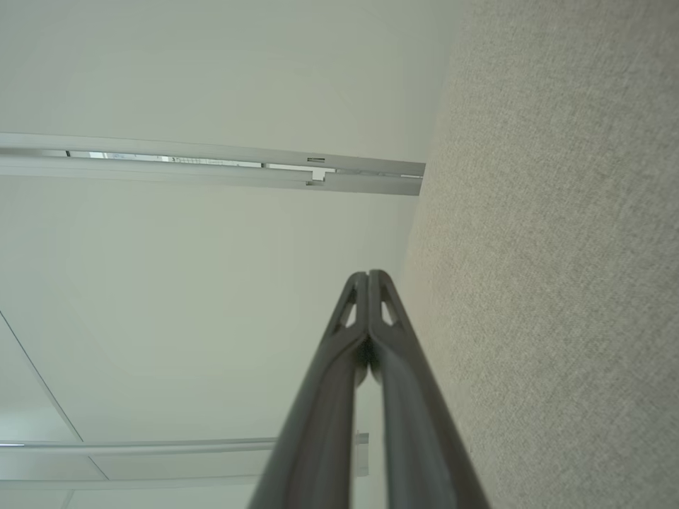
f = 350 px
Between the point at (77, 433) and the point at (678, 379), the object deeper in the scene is the point at (77, 433).
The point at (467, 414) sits 10.2 inches from the camera.
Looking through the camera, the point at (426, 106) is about 26.3 inches away.
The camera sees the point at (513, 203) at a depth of 8.4 inches.
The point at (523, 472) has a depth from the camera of 7.6 inches.
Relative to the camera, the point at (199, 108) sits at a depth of 25.2 inches.
